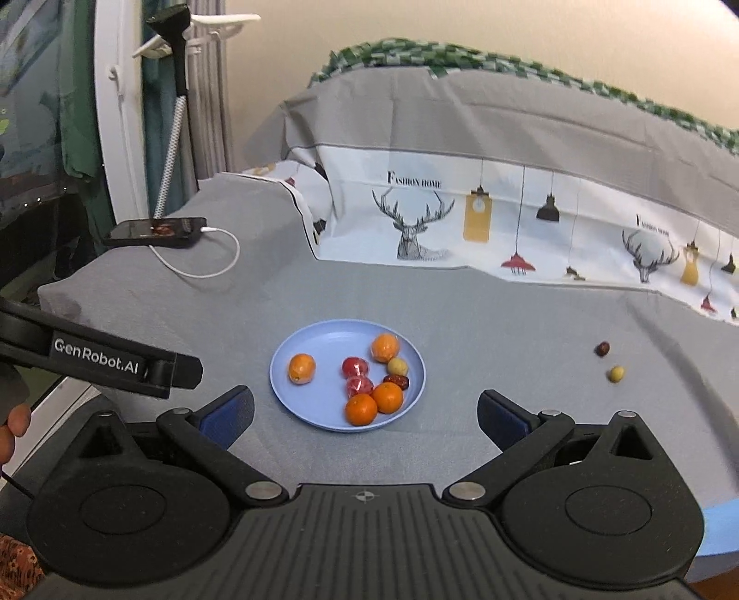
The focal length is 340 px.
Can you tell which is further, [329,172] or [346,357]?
[329,172]

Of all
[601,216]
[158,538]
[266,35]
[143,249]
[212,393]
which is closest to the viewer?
[158,538]

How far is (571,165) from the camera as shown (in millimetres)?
621

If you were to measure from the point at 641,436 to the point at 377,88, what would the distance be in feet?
2.756

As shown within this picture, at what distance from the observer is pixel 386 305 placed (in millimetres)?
586

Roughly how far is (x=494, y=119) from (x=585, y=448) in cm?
76.0

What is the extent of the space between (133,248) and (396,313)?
41.9 cm

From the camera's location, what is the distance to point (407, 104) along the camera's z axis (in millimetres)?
688

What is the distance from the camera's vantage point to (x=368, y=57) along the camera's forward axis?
0.712m

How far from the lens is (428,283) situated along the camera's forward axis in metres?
0.642

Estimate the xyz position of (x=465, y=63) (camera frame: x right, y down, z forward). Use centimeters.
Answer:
(23.4, -58.8, 65.1)

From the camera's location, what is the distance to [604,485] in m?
0.050

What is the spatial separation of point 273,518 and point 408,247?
72.1 cm

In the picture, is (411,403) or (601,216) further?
(601,216)

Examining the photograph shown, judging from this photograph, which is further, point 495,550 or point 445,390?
point 445,390

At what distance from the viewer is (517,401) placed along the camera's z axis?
40.8 cm

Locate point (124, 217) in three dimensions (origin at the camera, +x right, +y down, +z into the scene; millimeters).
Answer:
(-842, -317, 949)

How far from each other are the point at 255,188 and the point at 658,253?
91.5 cm

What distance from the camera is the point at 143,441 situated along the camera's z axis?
73mm

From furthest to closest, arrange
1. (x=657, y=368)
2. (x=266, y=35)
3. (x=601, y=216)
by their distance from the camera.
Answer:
1. (x=266, y=35)
2. (x=601, y=216)
3. (x=657, y=368)

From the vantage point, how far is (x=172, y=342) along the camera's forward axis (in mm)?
348

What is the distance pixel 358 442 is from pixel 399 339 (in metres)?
0.169

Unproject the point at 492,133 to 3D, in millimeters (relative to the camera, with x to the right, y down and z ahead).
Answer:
(273, -386, 655)
